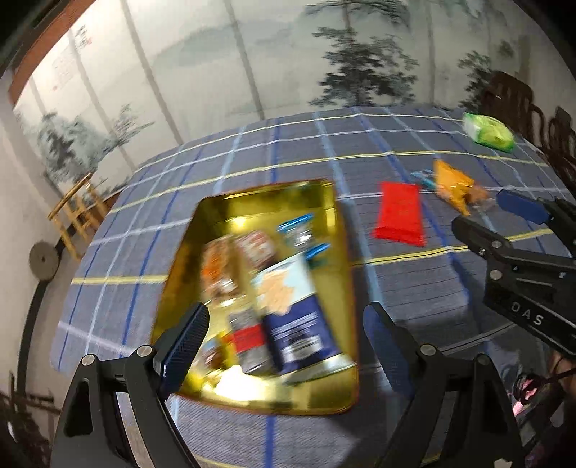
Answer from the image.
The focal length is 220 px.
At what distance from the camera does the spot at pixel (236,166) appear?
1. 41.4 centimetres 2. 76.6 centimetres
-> 1.
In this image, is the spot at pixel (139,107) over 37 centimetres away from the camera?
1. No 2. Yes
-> 2.
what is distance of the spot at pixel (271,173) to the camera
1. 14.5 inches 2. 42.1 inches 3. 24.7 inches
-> 1.
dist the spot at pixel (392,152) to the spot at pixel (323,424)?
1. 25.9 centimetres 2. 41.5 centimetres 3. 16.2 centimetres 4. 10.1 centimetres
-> 2.
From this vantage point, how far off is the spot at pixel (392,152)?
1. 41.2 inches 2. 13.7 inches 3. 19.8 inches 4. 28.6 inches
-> 2.
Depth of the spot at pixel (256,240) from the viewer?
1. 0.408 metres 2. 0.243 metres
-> 2.
